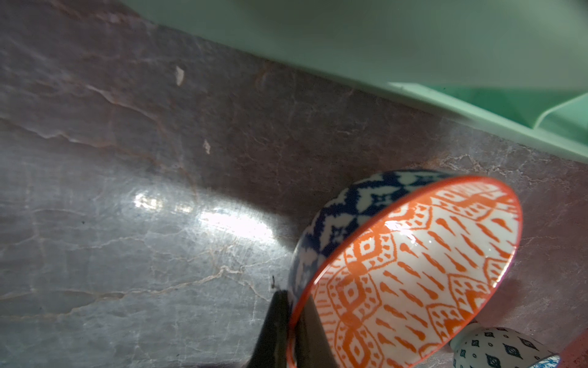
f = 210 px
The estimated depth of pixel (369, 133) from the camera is 11.8 cm.
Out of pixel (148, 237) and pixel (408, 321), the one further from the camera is pixel (408, 321).
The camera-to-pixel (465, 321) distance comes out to 11.6 cm.
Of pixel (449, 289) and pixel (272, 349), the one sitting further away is pixel (449, 289).
